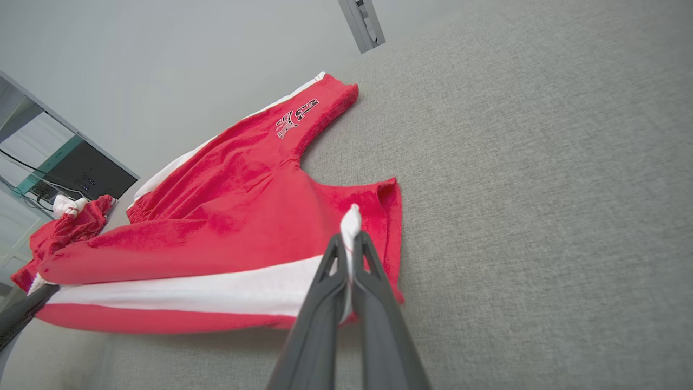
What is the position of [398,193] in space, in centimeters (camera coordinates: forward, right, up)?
(17.3, 3.4, 1.4)

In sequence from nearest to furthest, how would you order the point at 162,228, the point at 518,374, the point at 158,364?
the point at 518,374 < the point at 158,364 < the point at 162,228

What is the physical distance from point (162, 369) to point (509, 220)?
249 millimetres

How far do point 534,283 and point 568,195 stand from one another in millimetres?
49

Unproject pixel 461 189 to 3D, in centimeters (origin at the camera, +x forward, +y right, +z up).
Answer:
(15.8, 6.8, 1.5)

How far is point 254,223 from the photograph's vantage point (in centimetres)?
20.6

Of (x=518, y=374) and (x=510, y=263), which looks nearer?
(x=518, y=374)

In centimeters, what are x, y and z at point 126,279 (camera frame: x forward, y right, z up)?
(19.8, -16.6, -4.9)

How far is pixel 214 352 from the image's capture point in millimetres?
175

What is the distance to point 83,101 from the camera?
2.614 feet

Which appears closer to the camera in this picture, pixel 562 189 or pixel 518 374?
pixel 518 374

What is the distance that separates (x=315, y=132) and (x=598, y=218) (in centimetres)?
21.9

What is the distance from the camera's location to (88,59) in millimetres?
702

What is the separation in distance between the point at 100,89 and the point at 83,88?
2.20 inches

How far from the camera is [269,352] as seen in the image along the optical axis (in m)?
0.156

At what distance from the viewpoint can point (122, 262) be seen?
0.200 m

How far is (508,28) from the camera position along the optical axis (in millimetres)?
242

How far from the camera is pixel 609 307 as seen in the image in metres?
0.099

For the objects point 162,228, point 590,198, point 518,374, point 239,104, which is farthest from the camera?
point 239,104

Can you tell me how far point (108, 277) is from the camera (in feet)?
0.656

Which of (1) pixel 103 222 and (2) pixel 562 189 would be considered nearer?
(2) pixel 562 189

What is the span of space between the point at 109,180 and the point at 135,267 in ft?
6.688

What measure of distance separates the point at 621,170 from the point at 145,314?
0.930ft
